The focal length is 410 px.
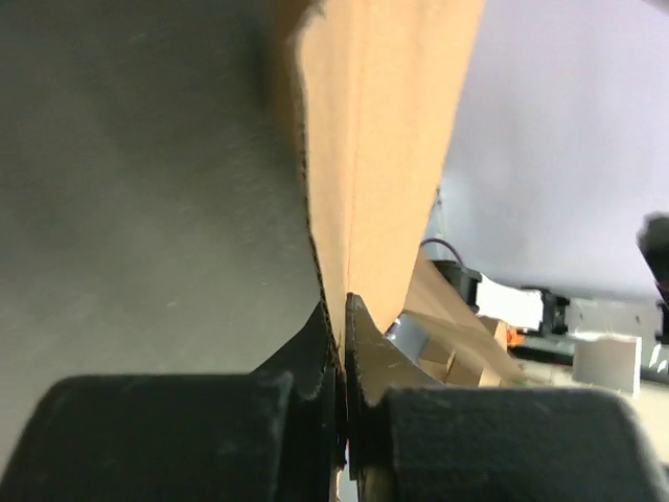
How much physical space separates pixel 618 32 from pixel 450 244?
0.488 metres

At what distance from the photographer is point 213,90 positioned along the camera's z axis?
0.345 m

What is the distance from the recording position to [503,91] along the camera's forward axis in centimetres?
68.5

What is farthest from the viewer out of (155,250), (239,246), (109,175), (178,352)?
(239,246)

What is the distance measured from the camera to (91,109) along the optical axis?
262mm

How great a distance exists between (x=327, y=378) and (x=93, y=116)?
0.268 metres

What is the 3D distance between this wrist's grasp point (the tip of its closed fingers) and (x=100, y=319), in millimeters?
212

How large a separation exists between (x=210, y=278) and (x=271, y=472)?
13.61 inches

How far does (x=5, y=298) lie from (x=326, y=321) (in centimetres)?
22.1

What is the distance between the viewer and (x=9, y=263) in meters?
0.231

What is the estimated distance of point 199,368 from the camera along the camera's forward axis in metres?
0.357

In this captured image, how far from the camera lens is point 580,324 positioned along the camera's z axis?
690 millimetres

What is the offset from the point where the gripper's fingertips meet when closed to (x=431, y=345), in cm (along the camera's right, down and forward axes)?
(19.0, 17.8, 70.6)

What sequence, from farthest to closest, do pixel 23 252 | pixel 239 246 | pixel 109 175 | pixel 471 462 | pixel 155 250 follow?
pixel 239 246
pixel 155 250
pixel 109 175
pixel 23 252
pixel 471 462

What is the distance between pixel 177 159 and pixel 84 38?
0.096 meters

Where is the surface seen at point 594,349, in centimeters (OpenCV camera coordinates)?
(68.8, 26.5, 109.4)

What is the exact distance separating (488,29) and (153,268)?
2.033 ft

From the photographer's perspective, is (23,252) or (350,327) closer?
(350,327)

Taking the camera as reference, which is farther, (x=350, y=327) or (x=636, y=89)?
(x=636, y=89)

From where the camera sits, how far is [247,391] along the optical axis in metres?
0.033

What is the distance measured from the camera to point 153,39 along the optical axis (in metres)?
0.294

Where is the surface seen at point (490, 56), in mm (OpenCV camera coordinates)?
(247, -318, 662)

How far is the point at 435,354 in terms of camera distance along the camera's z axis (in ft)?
2.744

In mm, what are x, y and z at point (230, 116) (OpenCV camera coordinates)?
(-98, -121, 364)

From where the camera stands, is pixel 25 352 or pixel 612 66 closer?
pixel 25 352

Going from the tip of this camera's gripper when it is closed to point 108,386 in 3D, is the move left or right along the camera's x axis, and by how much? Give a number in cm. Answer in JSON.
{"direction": "left", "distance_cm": 2.0}

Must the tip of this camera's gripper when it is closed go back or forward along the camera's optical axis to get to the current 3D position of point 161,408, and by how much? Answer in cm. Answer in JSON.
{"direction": "back", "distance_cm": 11.7}
